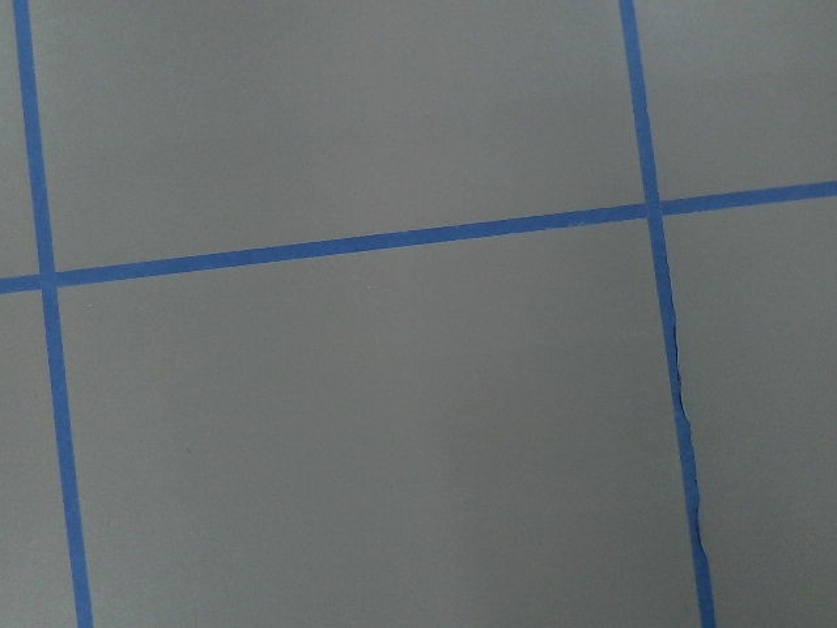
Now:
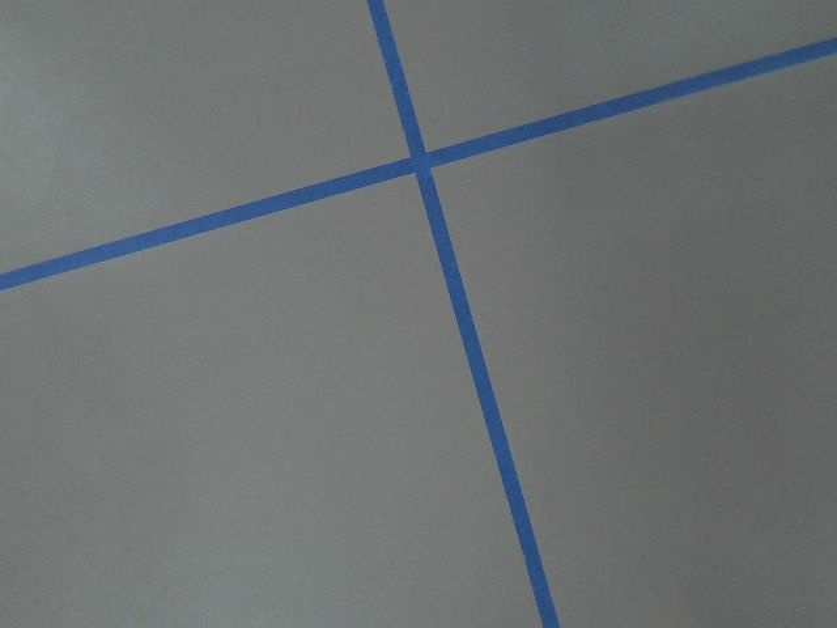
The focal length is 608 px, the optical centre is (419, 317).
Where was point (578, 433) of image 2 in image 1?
[155, 563]
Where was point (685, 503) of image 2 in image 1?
out of view
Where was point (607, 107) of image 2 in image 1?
[234, 257]
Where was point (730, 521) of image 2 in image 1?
out of view
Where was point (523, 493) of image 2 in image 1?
[93, 612]
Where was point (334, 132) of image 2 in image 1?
out of view
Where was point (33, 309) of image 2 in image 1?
out of view
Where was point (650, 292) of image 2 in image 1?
[246, 438]
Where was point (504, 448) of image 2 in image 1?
[81, 566]
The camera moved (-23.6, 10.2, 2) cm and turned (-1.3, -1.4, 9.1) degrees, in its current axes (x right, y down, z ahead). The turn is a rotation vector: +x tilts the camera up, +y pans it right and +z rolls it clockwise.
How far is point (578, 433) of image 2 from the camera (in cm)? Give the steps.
In image 1: (155, 563)
Lens distortion: small
Corrected for the turn = (155, 563) rotated by (1.3, 1.4, -9.1) degrees = (215, 582)
Disparity in x = 215 - 578 = -363 px
Pixels from centre = 215 - 419 = -204 px
Depth = (focal length × move right - pixels from centre × move ahead) / disparity = (608 × (-23.6) - (-204) × 2) / (-363) = (-14348.8 - (-408)) / (-363) = -13940.8 / (-363) = 38.4 cm
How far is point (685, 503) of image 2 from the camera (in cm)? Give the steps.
In image 1: out of view, so can't triangulate
Depth ≈ 38.4 cm
